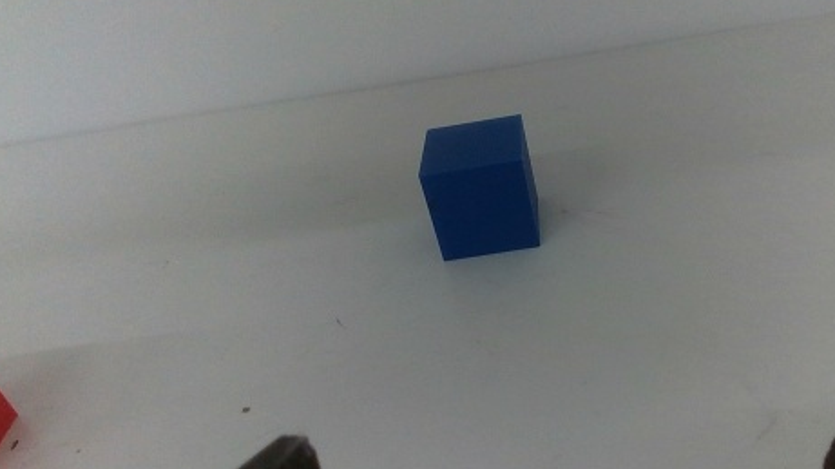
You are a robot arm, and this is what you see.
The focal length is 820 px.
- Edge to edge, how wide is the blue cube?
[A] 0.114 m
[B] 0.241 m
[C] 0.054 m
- C
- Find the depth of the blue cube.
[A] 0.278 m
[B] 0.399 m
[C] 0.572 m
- B
